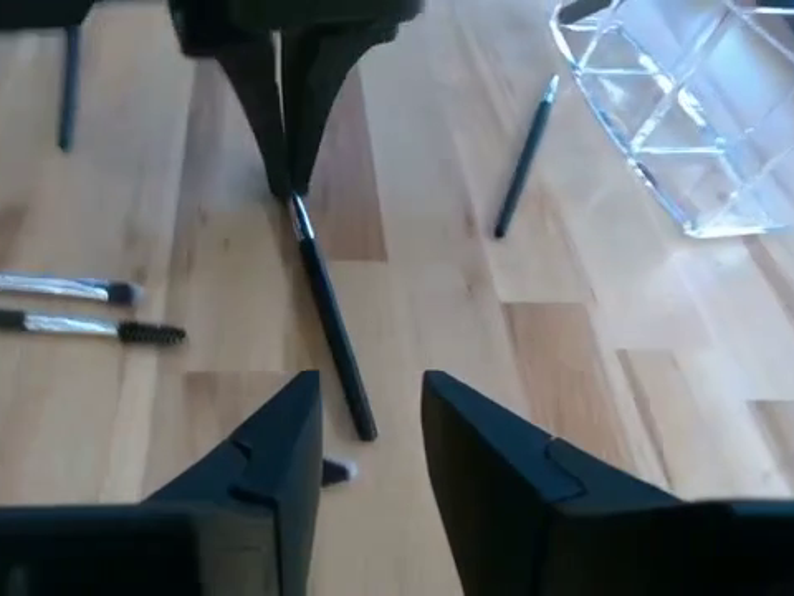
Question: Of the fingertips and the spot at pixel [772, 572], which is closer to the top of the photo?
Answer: The fingertips are closer to the top edge than the spot at pixel [772, 572].

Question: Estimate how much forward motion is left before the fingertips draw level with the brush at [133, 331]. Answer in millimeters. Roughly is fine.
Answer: It's 77 millimeters.

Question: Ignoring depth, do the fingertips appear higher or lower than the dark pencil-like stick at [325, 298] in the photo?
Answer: The fingertips are lower in the photo.

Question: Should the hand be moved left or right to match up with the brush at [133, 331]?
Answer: Left, as far as I can tell.

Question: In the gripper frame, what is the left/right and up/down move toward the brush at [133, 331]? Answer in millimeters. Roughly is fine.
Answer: It's 79 millimeters left and 21 millimeters down.

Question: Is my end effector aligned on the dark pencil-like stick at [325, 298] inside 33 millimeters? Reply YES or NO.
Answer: YES

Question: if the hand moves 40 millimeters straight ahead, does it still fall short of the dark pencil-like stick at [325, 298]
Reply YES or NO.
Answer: YES

